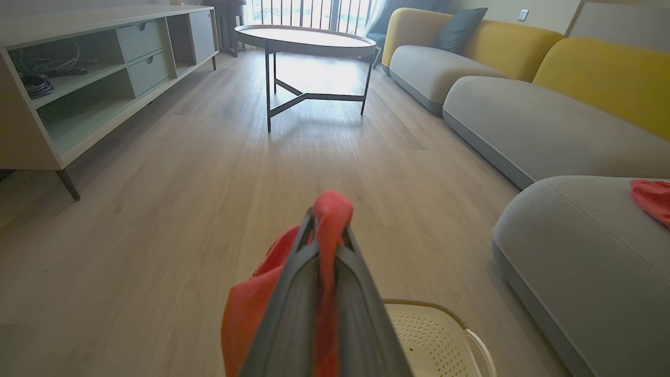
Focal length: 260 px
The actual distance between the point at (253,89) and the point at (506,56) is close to 196.6 centimetres.
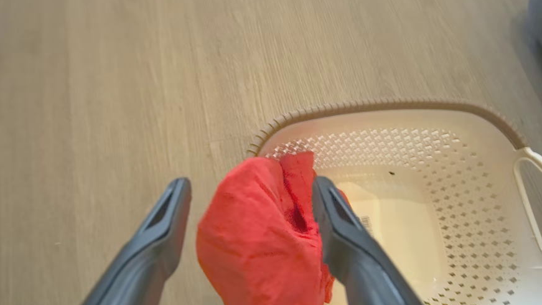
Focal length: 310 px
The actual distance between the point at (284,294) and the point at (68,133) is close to 37.8 centimetres.
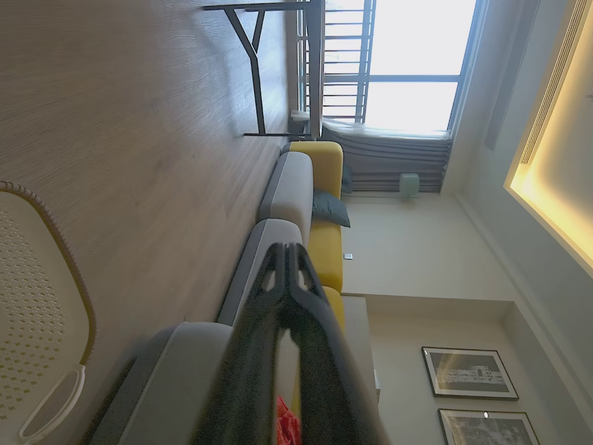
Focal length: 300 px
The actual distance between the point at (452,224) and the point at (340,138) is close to 174.1 centimetres.
